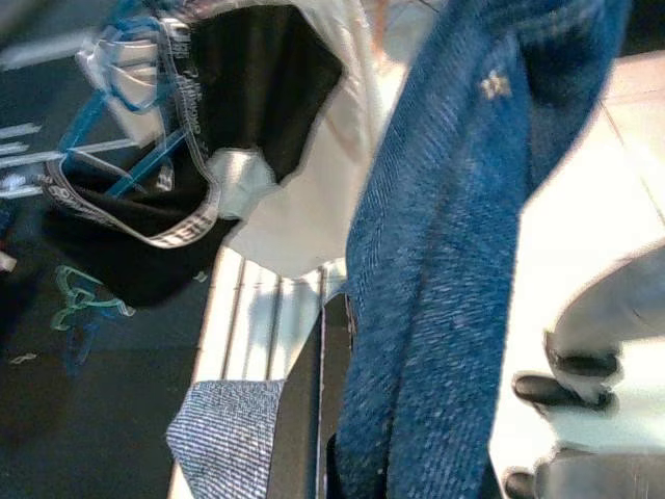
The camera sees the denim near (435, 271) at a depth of 0.068 m.
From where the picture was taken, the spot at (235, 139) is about 0.479 m away.
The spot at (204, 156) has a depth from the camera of 0.463 m.
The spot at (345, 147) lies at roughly 0.603 m from the camera.
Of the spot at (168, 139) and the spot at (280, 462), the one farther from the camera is the spot at (168, 139).
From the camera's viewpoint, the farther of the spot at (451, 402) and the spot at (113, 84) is the spot at (113, 84).
